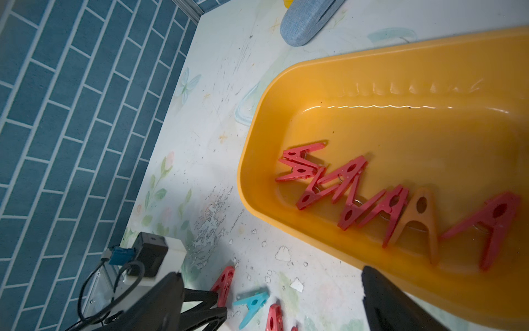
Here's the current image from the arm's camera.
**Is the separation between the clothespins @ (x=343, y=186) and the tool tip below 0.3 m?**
yes

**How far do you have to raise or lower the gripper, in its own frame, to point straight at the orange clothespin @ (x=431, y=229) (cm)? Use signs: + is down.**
2.5

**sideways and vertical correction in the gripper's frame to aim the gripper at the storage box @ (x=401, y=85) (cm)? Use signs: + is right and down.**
[12.9, -7.6]

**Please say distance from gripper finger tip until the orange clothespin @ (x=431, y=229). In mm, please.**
155

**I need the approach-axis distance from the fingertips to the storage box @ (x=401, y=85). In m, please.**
0.135

